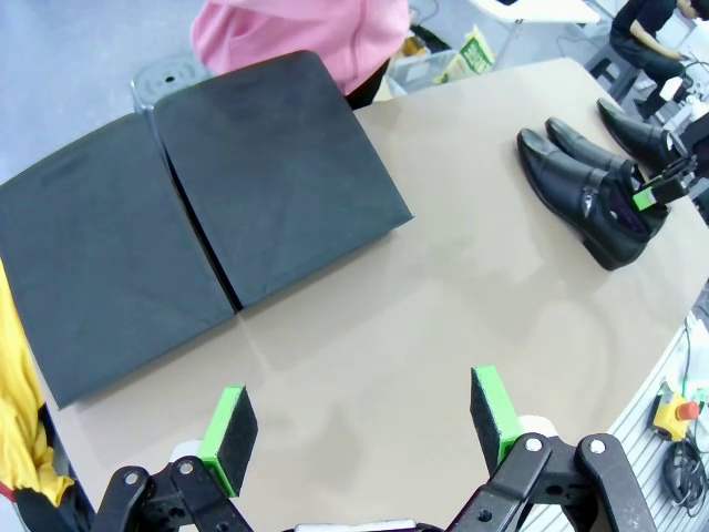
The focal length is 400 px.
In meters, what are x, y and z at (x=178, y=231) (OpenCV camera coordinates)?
(-0.176, -0.042, 0.371)

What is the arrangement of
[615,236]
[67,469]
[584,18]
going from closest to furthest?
[615,236]
[67,469]
[584,18]

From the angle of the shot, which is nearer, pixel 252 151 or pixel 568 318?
pixel 252 151

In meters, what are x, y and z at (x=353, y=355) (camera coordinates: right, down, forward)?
(-0.003, 0.092, 0.443)

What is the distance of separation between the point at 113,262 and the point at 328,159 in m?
0.253

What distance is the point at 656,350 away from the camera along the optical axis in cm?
52.0

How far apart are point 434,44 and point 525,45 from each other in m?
0.842

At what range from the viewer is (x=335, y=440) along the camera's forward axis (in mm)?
404

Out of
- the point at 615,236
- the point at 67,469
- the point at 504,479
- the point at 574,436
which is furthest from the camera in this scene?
the point at 67,469

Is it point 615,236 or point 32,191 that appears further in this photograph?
point 615,236

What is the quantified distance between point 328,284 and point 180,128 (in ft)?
0.805

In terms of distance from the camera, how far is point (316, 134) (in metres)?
0.433

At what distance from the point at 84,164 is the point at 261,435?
34.5cm

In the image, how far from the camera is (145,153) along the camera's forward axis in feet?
1.213

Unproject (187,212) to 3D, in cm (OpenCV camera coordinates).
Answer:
(-17.3, -6.2, 38.6)

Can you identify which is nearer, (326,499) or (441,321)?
(326,499)

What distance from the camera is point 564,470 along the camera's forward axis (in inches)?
3.32

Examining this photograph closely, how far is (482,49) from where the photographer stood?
5.414 ft

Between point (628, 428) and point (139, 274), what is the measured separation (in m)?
0.829

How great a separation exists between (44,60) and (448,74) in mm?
2402

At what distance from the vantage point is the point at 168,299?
14.15 inches

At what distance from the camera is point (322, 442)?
1.314 ft

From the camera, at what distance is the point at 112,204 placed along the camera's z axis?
1.159 ft
